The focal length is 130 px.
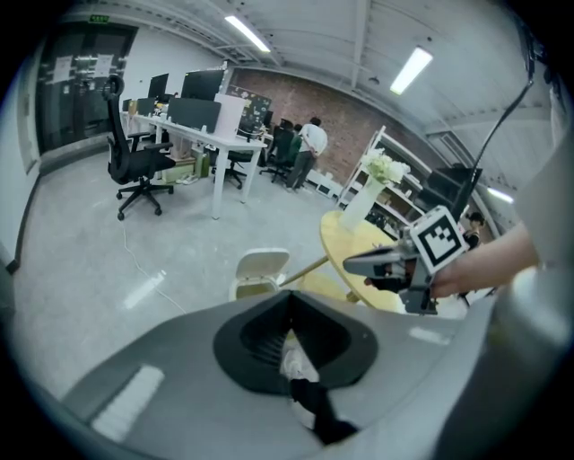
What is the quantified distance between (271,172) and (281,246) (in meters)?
2.14

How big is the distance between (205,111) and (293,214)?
1.57 metres

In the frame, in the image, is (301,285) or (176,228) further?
(176,228)

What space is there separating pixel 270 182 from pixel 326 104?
2.53 meters

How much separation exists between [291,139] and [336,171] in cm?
167.1

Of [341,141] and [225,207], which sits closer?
[225,207]

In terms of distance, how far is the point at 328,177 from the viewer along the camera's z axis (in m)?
3.43

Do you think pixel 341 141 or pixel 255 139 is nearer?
pixel 255 139

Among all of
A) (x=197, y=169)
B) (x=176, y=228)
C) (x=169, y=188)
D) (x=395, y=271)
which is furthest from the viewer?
(x=197, y=169)

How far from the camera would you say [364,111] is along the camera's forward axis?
2479 millimetres

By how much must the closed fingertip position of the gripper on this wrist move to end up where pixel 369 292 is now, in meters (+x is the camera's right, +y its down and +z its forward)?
(0.218, 0.141, 0.202)

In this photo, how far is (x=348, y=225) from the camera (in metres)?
0.55

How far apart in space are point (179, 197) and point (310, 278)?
1563 mm

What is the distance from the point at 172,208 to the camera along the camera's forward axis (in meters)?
1.11

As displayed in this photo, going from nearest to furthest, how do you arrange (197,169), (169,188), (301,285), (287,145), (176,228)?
(301,285) → (176,228) → (169,188) → (197,169) → (287,145)

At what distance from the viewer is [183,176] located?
148.0 centimetres

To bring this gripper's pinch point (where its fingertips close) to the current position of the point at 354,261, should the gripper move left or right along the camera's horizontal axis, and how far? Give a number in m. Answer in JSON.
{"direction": "right", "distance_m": 0.109}

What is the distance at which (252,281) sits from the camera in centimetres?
55.3

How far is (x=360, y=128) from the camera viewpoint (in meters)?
2.69

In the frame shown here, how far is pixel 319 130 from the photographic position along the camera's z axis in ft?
6.52

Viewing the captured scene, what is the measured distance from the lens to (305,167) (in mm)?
2337

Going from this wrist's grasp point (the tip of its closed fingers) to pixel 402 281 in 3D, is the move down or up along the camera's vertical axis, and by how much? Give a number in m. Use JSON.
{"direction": "down", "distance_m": 0.045}

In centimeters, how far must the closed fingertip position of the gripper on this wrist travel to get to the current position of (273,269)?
46.2

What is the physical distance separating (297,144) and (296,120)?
4.492 ft

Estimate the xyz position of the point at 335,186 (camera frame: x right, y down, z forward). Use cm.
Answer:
(127.2, -92.8, 337.5)

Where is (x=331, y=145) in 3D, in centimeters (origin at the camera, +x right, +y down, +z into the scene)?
(111.7, -194.9, 308.1)

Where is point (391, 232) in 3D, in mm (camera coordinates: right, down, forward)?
(2543, 258, 2822)
